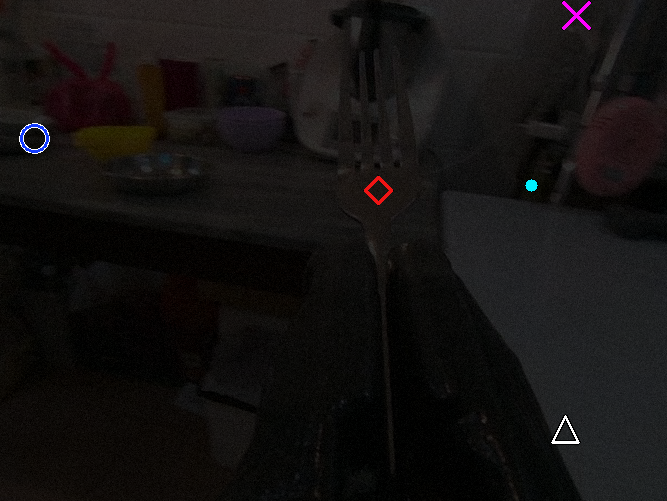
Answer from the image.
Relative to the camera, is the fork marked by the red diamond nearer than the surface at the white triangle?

Yep

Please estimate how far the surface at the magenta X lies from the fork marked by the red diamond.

94.5 cm

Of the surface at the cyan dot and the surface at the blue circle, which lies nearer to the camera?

The surface at the blue circle

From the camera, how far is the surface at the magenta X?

83.2 cm

